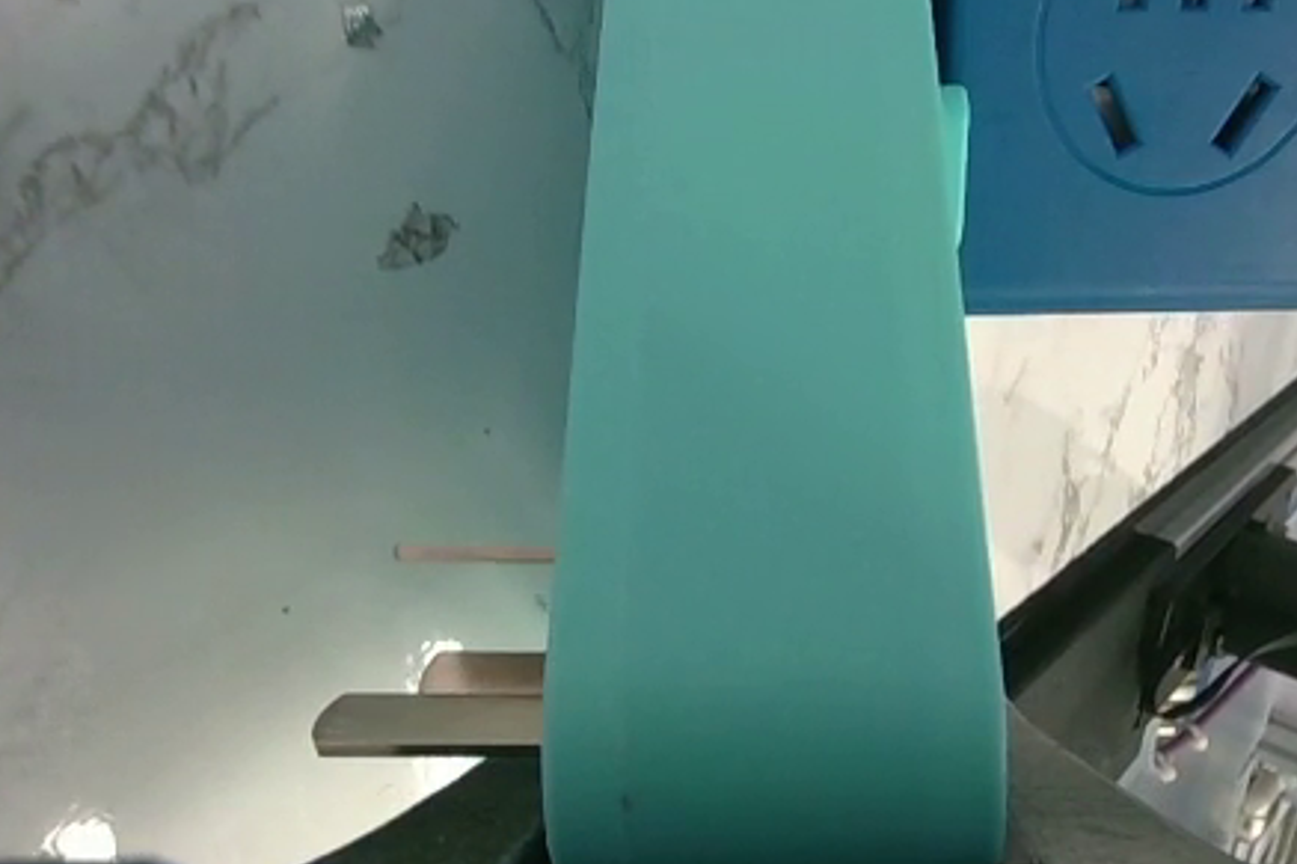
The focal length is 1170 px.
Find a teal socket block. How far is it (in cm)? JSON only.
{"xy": [776, 693], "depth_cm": 7.6}
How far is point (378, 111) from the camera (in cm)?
13.0
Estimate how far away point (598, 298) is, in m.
0.088
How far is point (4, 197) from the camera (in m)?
0.102
